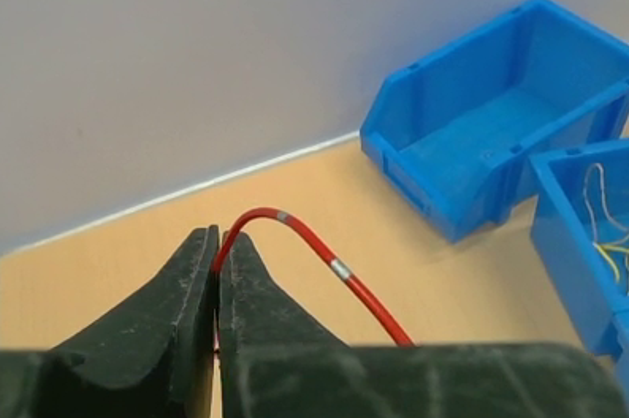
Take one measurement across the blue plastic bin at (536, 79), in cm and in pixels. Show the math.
Real size ≈ 24.9 cm
Opposite edges: (396, 185), (601, 31)
Size in pixels = √((601 − 396)² + (185 − 31)²) = 256 px
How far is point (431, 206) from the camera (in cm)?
59.6
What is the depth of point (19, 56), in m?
0.54
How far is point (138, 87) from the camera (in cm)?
59.8
